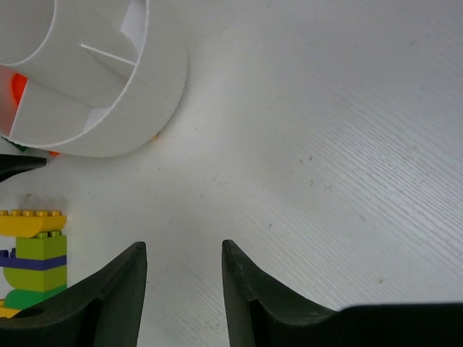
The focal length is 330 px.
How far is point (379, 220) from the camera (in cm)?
23.7
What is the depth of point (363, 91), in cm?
23.9
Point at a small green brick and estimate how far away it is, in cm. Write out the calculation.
Pixel: (46, 245)
Endpoints: (41, 233), (41, 259)
Size in the image = 259 - 233 = 26 px
True size: about 2.3 cm
Distance from the camera = focal length * true size / size in the image = 330 * 2.3 / 26 = 29.2 cm
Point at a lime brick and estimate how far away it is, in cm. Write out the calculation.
Pixel: (22, 279)
Endpoints: (7, 280), (67, 278)
Size in the image = sqrt((67 - 7)^2 + (280 - 278)^2) = 60 px
True size: about 5.3 cm
Distance from the camera = focal length * true size / size in the image = 330 * 5.3 / 60 = 29.1 cm
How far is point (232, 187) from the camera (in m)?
0.27
